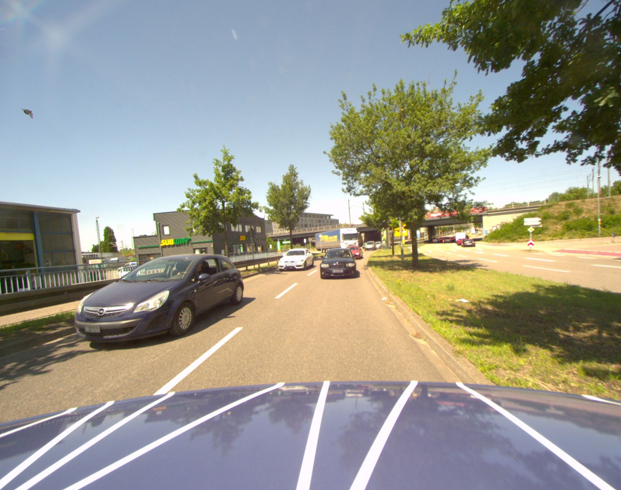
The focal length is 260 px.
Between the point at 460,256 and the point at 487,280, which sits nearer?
the point at 487,280

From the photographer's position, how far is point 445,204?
37.8ft

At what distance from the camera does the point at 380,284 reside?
941 cm

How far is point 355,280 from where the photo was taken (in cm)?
1169

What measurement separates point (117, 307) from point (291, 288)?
672 centimetres

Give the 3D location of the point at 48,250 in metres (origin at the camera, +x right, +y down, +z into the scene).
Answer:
(-20.25, 0.50, 21.47)

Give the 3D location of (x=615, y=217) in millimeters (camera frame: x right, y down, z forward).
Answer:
(47019, -4318, 36961)

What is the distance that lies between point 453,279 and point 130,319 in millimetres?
9903

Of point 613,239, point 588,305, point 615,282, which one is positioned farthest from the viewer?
point 613,239

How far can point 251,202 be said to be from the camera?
52.1ft

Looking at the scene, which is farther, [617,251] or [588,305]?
[617,251]

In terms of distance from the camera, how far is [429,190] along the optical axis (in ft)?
29.7

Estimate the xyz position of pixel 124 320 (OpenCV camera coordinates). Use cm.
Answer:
(-285, 116, 416)

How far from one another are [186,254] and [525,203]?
63276 mm

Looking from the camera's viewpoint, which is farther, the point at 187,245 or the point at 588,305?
the point at 187,245

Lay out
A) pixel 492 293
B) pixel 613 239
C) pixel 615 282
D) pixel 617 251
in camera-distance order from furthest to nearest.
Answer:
pixel 613 239
pixel 617 251
pixel 615 282
pixel 492 293

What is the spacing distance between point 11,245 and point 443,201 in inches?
1195

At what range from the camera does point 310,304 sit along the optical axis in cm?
744

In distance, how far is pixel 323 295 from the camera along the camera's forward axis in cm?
880

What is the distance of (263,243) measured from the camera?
155 feet

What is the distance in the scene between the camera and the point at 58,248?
2147cm

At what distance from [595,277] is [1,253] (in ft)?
124

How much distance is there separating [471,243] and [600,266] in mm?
31928
